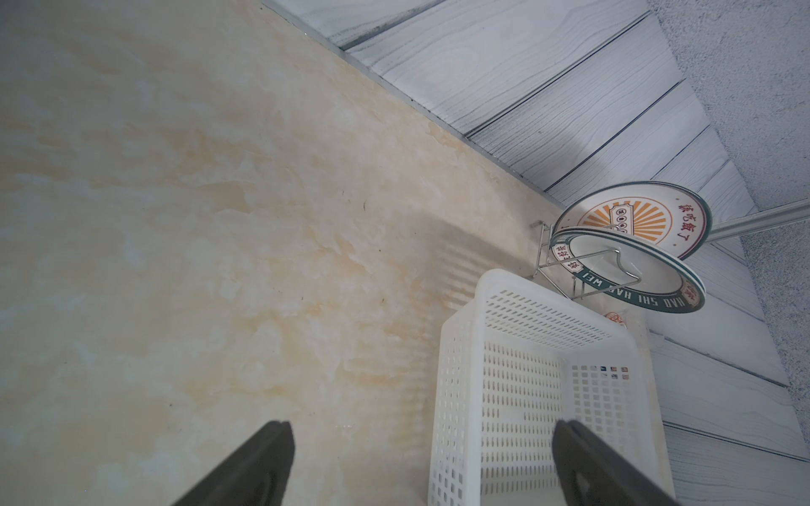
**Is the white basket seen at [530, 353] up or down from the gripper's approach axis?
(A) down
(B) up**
(A)

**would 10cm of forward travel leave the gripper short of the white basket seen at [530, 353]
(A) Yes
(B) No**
(A)

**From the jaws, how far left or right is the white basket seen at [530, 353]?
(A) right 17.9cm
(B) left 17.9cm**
(A)

